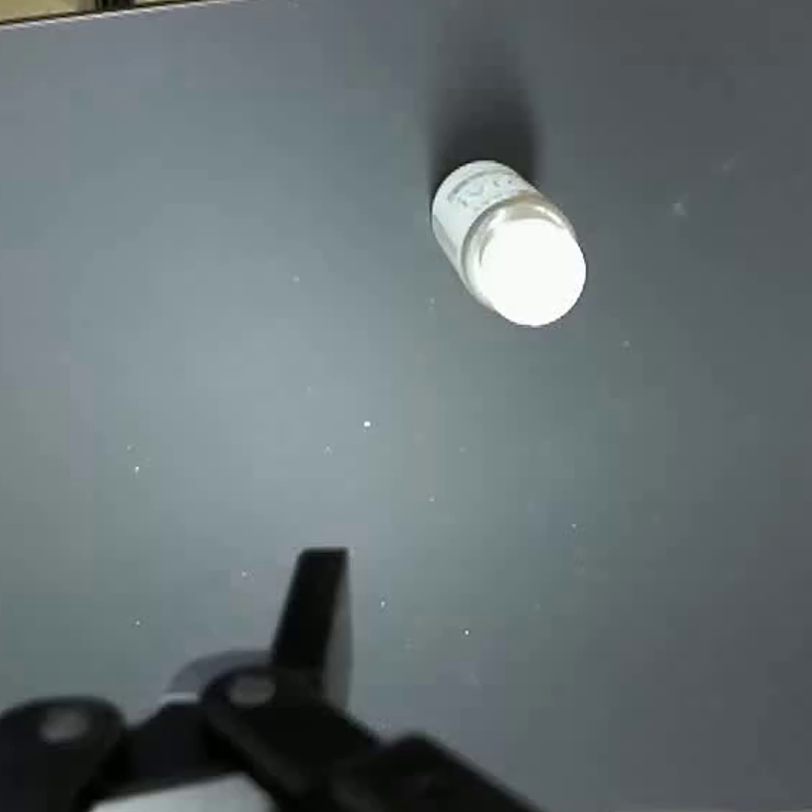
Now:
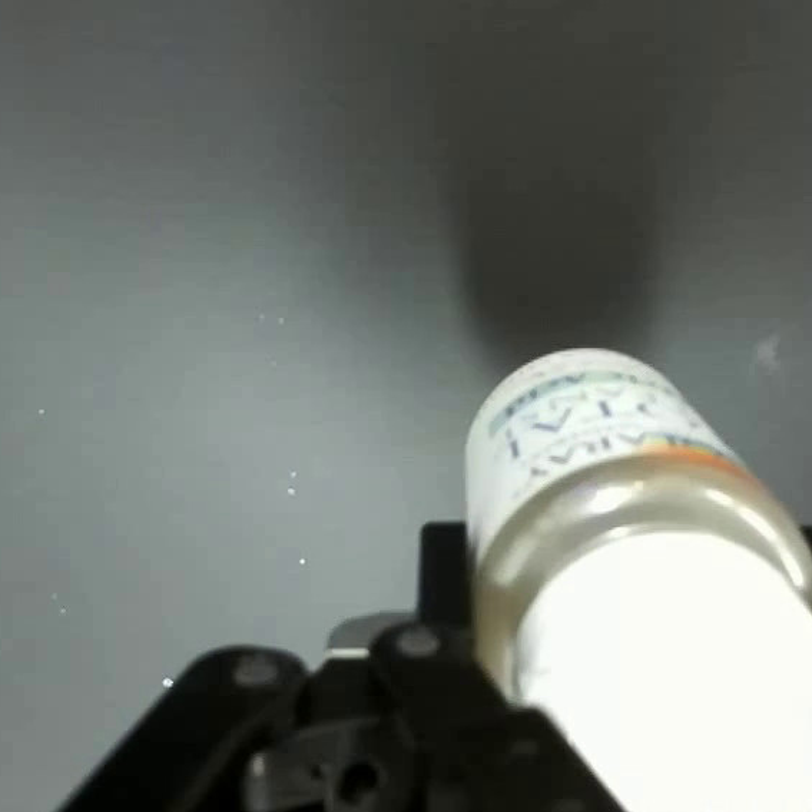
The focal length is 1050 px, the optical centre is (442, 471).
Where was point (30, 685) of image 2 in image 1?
[294, 432]
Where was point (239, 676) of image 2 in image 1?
on the gripper
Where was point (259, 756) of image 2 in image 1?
on the gripper
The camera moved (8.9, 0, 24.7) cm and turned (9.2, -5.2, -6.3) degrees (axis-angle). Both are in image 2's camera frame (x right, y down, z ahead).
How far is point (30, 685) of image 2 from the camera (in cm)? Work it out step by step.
In image 1: (294, 432)
Lens distortion: small
Corrected for the turn = (294, 432) rotated by (-9.2, 5.2, 6.3) degrees = (386, 590)
Parallax in x = 386 − 30 = 356 px
Pixels from centre = 386 − 442 = -56 px
Depth = (focal length × move right − pixels from centre × move ahead) / parallax = (1050 × 8.9 − (-56) × 24.7) / 356 = (9345 − (-1383.2)) / 356 = 10728.2 / 356 = 30.1 cm
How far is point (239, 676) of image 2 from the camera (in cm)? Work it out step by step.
In image 1: it moves with the camera, so can't triangulate
Depth by eye ≈ 11.3 cm
